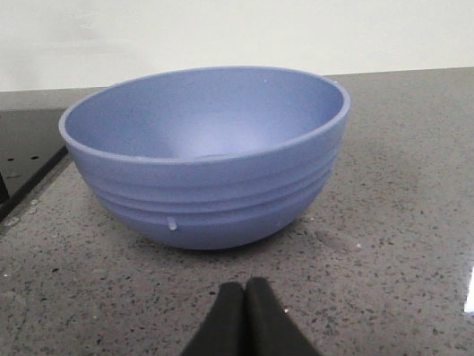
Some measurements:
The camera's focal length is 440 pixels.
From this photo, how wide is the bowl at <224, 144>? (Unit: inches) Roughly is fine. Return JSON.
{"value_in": 5}
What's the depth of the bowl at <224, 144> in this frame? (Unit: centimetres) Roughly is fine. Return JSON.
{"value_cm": 31}
